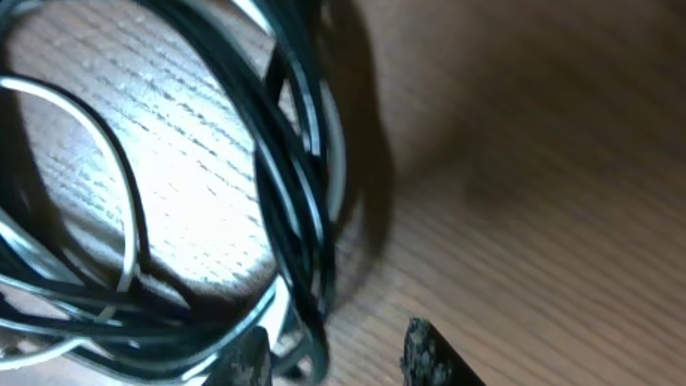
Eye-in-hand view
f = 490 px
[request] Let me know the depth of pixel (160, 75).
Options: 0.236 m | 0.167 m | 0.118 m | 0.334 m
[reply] 0.118 m
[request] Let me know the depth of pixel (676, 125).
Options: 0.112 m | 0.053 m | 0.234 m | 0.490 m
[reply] 0.112 m
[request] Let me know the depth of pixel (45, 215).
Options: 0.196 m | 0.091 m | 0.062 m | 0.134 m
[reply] 0.134 m
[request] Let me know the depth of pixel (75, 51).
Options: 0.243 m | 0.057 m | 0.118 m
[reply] 0.118 m
